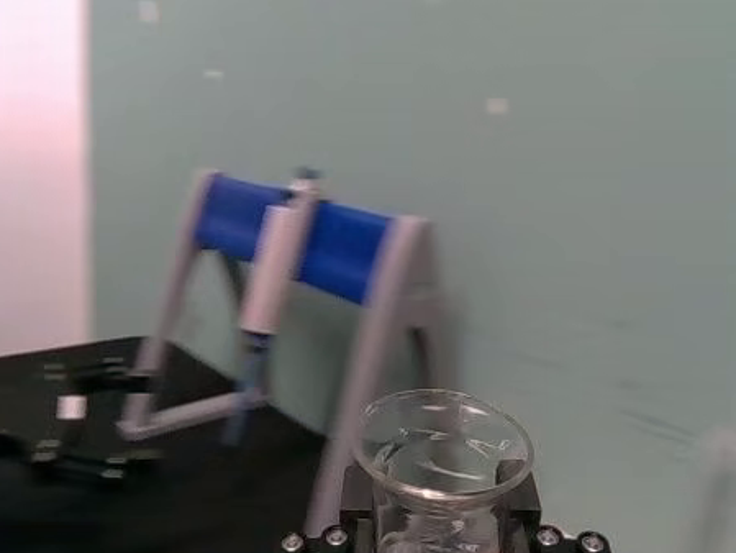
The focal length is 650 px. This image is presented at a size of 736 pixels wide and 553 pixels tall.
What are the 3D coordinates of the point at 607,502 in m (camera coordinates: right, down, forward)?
(0.176, 0.166, 0.460)

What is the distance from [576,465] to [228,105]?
0.558m

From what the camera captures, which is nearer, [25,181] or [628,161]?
[628,161]

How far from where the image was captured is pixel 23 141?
1.032m

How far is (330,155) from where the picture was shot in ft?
2.134

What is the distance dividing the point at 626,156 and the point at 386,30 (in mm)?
260

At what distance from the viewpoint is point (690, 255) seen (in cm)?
39.9

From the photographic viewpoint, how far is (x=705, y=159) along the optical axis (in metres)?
0.387

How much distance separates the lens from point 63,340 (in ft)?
3.799

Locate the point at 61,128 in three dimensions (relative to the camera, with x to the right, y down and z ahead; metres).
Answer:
(-0.488, -0.236, 1.058)

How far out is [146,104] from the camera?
0.921m

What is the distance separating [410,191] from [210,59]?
0.364 meters

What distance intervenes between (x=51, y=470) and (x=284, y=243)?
0.725ft

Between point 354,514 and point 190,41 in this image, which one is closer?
point 354,514

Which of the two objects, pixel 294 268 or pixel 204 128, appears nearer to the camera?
pixel 294 268

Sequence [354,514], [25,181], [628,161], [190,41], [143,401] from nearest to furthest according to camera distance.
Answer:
[354,514], [628,161], [143,401], [190,41], [25,181]

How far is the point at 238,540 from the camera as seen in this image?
516 millimetres

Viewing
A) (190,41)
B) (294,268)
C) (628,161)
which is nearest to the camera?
(628,161)

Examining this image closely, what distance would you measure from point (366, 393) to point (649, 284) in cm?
20.7

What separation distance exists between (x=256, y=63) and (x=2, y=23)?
495mm

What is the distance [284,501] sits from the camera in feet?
1.885

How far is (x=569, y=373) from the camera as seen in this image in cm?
47.3

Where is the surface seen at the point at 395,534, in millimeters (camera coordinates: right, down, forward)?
(6, 57, 143)
